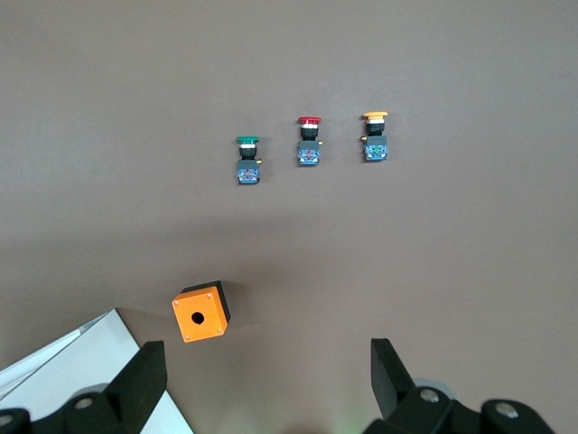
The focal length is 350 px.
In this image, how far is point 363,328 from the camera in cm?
64.7

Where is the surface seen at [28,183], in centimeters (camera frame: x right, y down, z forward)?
(-47.3, -6.2, 62.3)

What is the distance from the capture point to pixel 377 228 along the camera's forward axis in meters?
0.614

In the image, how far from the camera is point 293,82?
578 mm

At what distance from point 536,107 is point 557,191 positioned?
0.148 m

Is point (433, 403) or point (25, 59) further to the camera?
point (25, 59)

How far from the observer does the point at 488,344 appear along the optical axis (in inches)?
25.32

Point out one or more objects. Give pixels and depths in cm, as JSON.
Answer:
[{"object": "orange box", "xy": [200, 312], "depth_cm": 58.5}]

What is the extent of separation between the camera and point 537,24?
21.61 inches

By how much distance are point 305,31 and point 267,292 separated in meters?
0.451

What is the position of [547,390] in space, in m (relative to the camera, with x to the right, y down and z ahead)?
(0.484, 0.323, 0.653)

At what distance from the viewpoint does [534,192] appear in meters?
0.593

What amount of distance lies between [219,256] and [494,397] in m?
0.587

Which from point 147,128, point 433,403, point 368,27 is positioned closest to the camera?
point 433,403

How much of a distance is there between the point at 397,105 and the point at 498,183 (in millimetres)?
220

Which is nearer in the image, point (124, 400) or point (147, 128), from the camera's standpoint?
point (124, 400)

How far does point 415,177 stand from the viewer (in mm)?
597

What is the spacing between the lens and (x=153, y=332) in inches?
26.10
